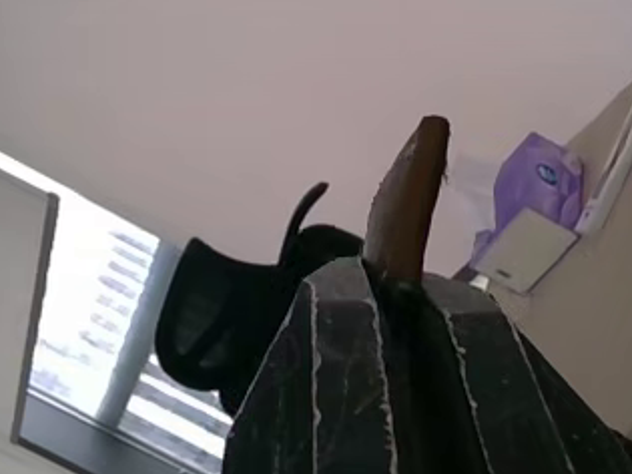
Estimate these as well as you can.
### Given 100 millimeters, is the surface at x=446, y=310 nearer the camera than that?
yep

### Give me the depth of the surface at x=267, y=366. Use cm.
approximately 7.3 centimeters

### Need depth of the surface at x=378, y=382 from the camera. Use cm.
approximately 6.6 centimeters

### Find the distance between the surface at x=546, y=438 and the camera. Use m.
approximately 0.063 meters

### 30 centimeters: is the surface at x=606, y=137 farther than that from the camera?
yep

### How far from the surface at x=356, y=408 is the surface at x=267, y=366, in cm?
approximately 1.3 centimeters

